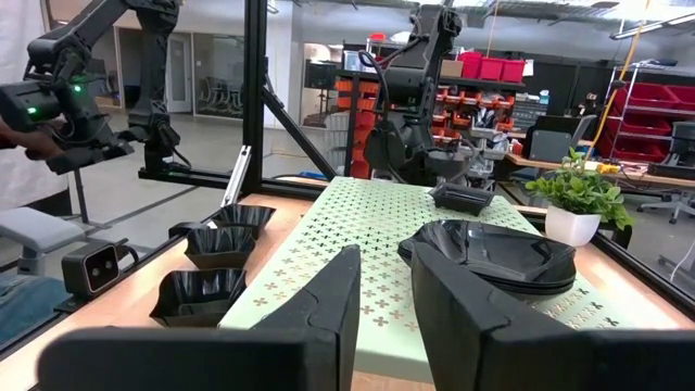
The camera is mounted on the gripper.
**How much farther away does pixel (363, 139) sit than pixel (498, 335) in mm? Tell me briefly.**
Close to 2733 millimetres.

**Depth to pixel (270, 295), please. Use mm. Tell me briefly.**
Around 192 millimetres.

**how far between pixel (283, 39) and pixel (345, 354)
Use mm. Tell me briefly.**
It comes to 5334 millimetres.

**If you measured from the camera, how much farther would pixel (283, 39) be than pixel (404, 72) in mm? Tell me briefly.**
Pixel (283, 39) is 4315 millimetres farther back.

